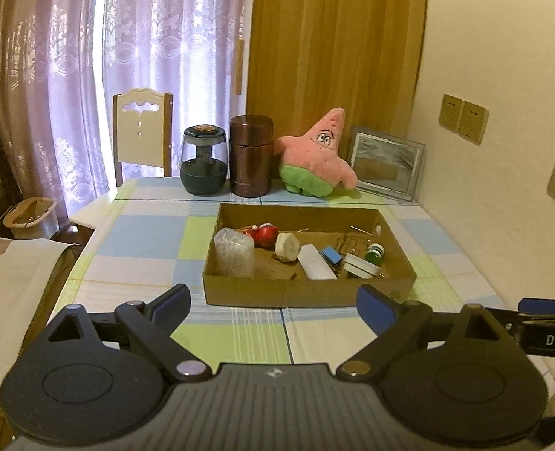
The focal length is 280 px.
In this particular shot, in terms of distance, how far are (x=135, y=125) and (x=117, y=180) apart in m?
0.364

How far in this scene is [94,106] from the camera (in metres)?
1.241

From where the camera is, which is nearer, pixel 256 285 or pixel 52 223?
pixel 256 285

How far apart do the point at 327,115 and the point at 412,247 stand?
15.41 inches

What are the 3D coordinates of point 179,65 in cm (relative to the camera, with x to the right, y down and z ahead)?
(-53.4, -86.7, 129.0)

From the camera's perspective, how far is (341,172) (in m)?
0.693

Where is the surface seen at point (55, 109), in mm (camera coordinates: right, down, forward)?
(-1323, -683, 1185)

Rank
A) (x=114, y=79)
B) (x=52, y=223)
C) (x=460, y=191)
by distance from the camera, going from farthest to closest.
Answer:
(x=52, y=223) > (x=114, y=79) > (x=460, y=191)

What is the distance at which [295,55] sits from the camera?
622 mm

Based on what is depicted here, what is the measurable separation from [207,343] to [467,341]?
35.6cm

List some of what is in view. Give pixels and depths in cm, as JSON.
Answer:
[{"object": "counter", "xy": [146, 240], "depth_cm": 52.3}, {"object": "cardboard box", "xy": [305, 292], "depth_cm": 40.3}]

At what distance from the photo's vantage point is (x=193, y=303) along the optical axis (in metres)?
0.413

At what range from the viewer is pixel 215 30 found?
118.6 cm

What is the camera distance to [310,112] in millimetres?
715

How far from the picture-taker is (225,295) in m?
0.400

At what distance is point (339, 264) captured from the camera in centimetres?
49.9

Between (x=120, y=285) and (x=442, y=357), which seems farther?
(x=120, y=285)

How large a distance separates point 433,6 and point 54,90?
1.870 m
